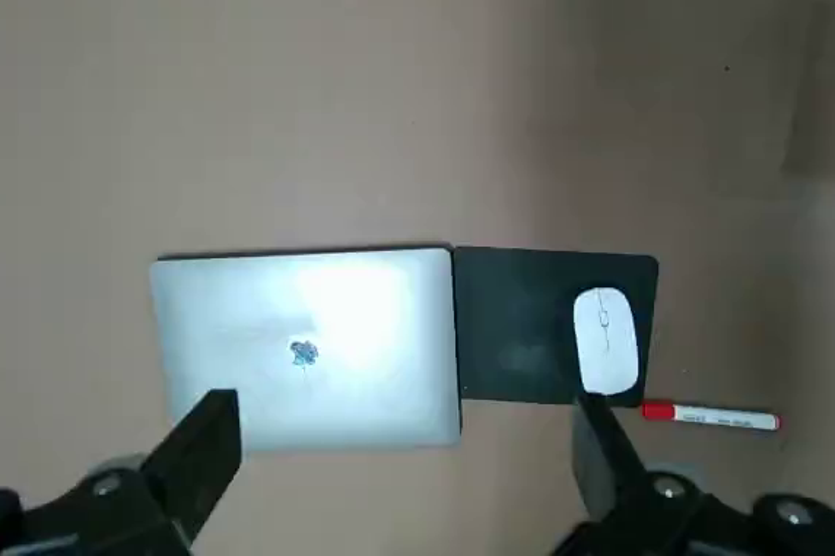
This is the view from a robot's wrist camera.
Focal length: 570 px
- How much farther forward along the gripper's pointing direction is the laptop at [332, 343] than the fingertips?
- Approx. 0.403 meters
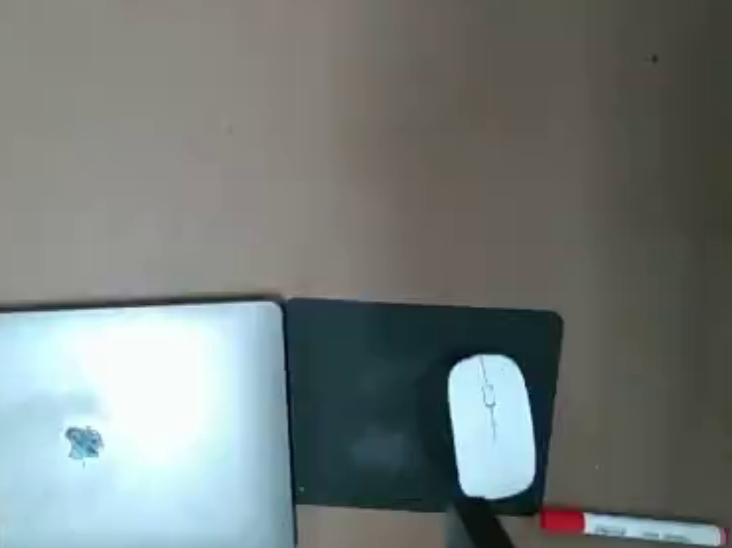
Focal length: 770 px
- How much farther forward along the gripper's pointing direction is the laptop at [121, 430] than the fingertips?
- Approx. 0.403 meters
